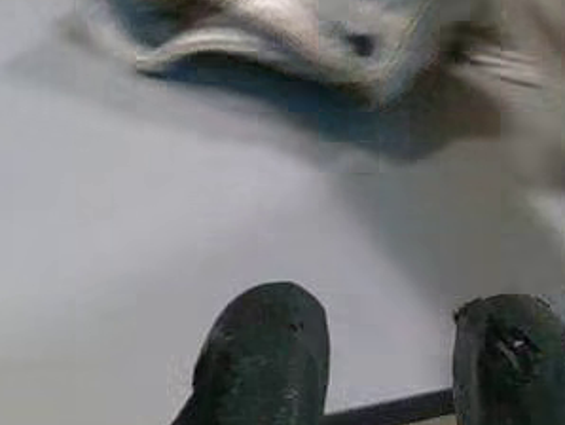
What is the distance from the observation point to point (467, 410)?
8.2 centimetres

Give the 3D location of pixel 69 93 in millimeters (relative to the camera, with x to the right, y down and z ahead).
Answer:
(-98, -54, 363)

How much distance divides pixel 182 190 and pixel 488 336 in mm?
248

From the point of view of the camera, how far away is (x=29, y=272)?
0.261m

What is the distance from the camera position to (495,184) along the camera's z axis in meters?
0.373

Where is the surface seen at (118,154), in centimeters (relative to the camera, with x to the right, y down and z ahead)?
(-6.9, -2.4, 33.1)

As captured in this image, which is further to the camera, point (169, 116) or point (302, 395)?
point (169, 116)

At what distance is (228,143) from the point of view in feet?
1.154

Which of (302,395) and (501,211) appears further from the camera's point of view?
(501,211)

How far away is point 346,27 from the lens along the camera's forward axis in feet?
1.283

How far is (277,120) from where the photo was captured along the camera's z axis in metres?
0.373

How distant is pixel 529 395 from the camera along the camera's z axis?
6.9 centimetres

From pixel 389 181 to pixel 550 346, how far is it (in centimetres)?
28.3

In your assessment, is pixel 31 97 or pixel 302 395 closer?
pixel 302 395

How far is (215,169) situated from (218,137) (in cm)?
2.6

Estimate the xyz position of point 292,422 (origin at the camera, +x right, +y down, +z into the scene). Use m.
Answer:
(0.001, 0.019, 0.068)

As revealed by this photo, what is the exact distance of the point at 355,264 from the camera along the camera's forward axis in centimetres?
30.3

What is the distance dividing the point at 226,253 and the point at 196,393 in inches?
8.58

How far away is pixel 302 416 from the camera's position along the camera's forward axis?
6.9cm

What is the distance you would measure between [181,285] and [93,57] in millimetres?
171

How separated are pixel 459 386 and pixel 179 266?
0.201 m
